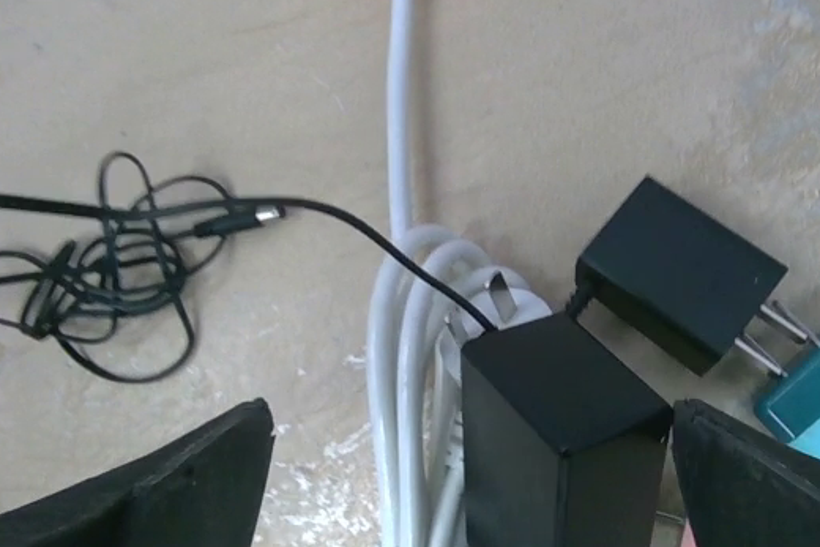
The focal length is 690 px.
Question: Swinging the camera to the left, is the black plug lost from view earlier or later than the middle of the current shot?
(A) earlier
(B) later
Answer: A

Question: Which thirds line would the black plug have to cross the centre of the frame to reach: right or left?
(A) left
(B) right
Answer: A

